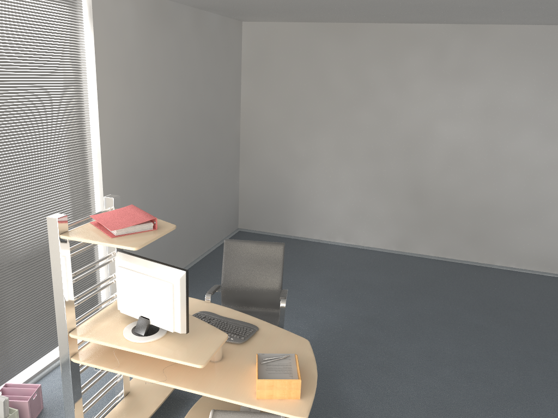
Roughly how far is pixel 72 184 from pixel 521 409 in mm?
3890

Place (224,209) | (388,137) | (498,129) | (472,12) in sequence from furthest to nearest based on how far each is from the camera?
(224,209) > (388,137) > (498,129) > (472,12)

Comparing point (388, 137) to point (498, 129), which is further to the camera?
point (388, 137)

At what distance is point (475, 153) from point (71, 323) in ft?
16.8

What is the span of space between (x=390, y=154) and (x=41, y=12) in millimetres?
4399

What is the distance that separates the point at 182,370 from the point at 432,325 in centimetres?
295

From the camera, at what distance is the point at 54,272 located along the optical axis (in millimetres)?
2623

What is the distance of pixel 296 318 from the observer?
4.81 metres

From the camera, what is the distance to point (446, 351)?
433 cm

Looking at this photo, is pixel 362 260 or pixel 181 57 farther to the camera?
pixel 362 260

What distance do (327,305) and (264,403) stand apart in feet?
8.94

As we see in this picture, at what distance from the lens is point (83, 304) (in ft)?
13.9

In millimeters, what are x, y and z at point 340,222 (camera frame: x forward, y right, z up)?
(6860, 870, -197)

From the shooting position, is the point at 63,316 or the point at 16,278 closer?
the point at 63,316

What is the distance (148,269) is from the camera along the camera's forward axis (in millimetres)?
2663

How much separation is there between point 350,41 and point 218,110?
1911mm

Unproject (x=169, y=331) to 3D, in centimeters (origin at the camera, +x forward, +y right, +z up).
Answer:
(267, -61, -67)

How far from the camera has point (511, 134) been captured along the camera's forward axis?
19.4 ft

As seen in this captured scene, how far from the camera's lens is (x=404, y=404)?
11.8 ft

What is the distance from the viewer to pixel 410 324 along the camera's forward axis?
15.7ft

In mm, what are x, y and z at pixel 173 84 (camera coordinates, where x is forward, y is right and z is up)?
(5076, -1113, 1308)

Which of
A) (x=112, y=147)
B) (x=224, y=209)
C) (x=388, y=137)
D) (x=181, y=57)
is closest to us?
(x=112, y=147)

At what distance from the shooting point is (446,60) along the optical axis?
5.92 meters
